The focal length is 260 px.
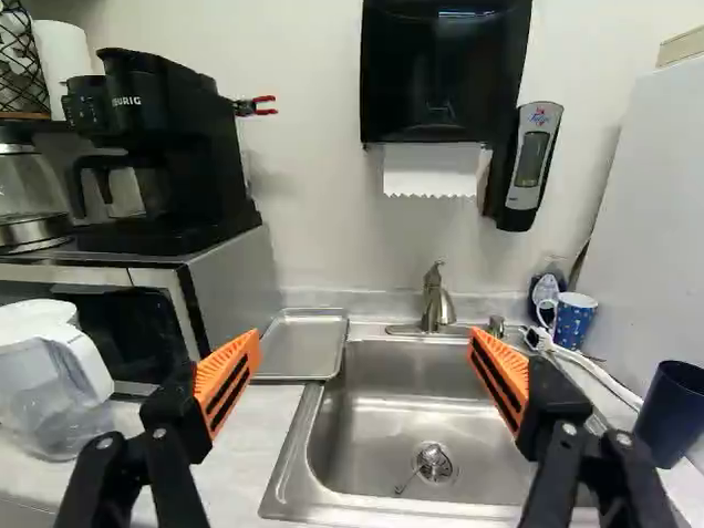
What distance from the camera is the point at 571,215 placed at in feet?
2.41

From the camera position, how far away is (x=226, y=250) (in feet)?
1.89

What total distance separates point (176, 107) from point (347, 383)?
761mm

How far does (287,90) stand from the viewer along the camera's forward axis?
2.336ft

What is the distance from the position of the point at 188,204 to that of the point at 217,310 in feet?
0.78

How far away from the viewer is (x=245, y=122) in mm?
751

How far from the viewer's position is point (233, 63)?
70.4 cm

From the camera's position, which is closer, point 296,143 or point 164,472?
point 164,472

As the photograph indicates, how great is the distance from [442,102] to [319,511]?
28.15 inches

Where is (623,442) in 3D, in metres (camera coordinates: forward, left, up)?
(0.090, -0.103, -0.068)

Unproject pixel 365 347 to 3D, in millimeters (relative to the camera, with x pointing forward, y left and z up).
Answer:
(777, -42, -247)

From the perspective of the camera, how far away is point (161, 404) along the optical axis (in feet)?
0.35

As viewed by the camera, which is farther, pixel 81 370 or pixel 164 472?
pixel 81 370

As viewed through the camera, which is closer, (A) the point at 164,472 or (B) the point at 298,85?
(A) the point at 164,472

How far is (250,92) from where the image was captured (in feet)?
2.37

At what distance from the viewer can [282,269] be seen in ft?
2.95

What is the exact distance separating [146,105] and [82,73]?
0.42m
